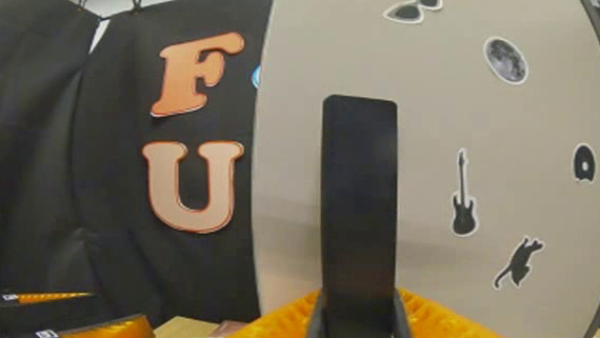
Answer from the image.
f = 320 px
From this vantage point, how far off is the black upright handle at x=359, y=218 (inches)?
Approximately 5.2in.

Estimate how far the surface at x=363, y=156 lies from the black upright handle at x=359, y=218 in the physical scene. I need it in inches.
Approximately 1.2in.

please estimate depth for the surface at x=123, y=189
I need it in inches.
Approximately 37.4in.

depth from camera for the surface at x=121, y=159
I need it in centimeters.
Approximately 94.4cm.

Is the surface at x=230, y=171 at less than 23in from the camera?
Nope.

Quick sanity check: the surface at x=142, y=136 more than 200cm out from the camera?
Nope.

